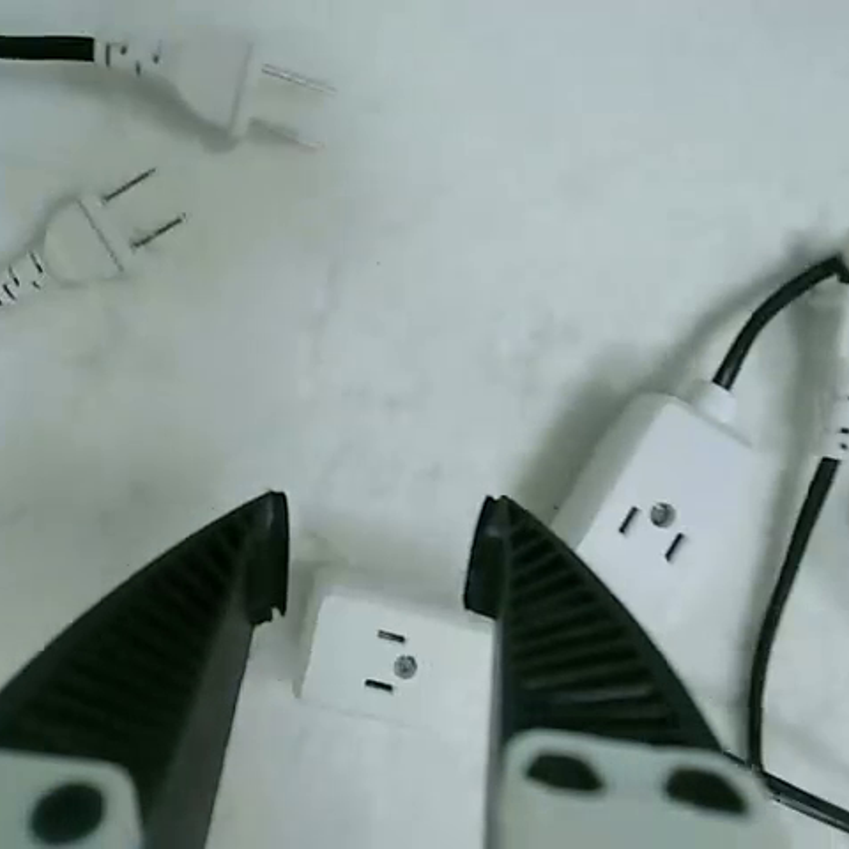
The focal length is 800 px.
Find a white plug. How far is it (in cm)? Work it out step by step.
Location: (85, 246)
Edges: (68, 200), (98, 280)
Size in the image = √((98 - 68)² + (280 - 200)²) = 85 px
Actual size ≈ 2.1 cm
Distance = focal length × actual size / size in the image = 800 × 2.1 / 85 = 19.8 cm
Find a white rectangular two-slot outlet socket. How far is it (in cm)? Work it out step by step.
Location: (388, 658)
Edges: (387, 719), (412, 603)
Size in the image = √((412 - 387)² + (719 - 603)²) = 119 px
Actual size ≈ 2.9 cm
Distance = focal length × actual size / size in the image = 800 × 2.9 / 119 = 19.5 cm
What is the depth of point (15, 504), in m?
0.222
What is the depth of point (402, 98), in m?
0.202
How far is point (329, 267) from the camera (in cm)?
20.8
